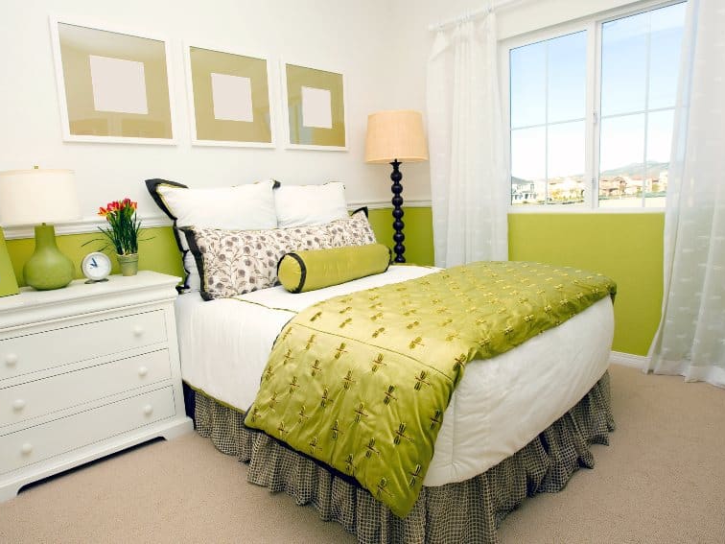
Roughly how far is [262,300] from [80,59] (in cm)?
146

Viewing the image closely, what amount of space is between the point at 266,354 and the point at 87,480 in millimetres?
919

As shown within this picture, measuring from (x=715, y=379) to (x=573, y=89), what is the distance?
1818mm

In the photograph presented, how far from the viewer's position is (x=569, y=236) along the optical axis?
3146 millimetres

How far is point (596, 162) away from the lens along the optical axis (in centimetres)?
306

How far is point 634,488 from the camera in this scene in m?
1.82

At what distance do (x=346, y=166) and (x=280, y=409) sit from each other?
2367 mm

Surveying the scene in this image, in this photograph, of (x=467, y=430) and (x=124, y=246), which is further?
(x=124, y=246)

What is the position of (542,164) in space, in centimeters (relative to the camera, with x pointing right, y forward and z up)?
(117, 329, 70)

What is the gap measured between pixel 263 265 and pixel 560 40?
7.60ft

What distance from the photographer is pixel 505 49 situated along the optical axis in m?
3.30

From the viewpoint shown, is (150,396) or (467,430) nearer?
(467,430)

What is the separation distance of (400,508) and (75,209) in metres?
1.74

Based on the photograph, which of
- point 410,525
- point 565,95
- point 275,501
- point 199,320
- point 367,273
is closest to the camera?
point 410,525

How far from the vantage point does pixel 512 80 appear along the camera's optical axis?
3365 millimetres

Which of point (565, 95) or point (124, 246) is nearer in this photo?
point (124, 246)

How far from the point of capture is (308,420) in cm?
153

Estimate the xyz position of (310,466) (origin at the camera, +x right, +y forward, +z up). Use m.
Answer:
(-0.18, 1.71, -0.67)

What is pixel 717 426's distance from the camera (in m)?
2.25

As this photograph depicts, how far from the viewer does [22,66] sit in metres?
2.19

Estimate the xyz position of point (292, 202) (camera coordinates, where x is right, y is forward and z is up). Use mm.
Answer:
(-419, 2949, 409)

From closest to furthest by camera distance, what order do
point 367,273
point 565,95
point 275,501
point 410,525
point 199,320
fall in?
point 410,525, point 275,501, point 199,320, point 367,273, point 565,95

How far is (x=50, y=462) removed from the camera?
76.5 inches
